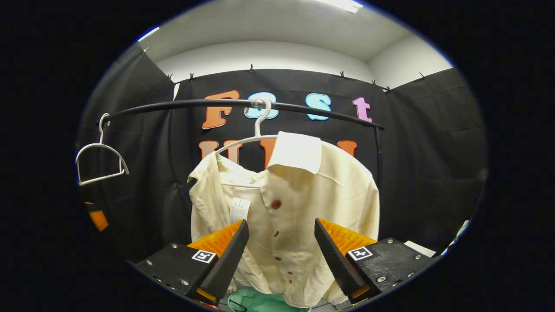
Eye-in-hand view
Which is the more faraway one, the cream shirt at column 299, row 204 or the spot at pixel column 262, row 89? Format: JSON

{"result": "spot at pixel column 262, row 89"}

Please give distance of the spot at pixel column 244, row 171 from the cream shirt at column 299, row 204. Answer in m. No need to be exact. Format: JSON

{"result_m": 0.17}

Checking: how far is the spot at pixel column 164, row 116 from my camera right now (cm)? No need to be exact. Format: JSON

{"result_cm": 80}

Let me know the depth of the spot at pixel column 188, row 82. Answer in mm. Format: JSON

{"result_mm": 934}

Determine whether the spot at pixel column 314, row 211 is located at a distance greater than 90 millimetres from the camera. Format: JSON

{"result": true}

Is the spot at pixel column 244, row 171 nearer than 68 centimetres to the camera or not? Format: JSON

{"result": true}

